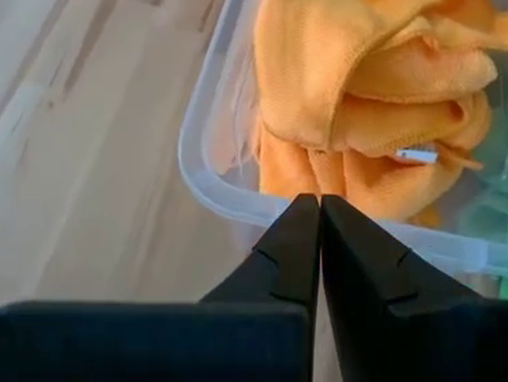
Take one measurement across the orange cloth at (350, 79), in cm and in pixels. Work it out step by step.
Actual span ≈ 13.6 cm
Opposite edges: (254, 58), (489, 109)
Apparent span = √((489 - 254)² + (109 - 58)²) = 240 px
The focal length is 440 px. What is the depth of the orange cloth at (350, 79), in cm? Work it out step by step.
Depth = focal length · actual span / apparent span = 440 · 13.6 / 240 = 24.9 cm
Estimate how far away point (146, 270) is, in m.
0.31
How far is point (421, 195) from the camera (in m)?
0.24
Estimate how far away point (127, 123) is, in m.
0.36
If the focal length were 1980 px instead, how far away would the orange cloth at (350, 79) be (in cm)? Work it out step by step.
Depth = focal length · actual span / apparent span = 1980 · 13.6 / 240 = 112.2 cm
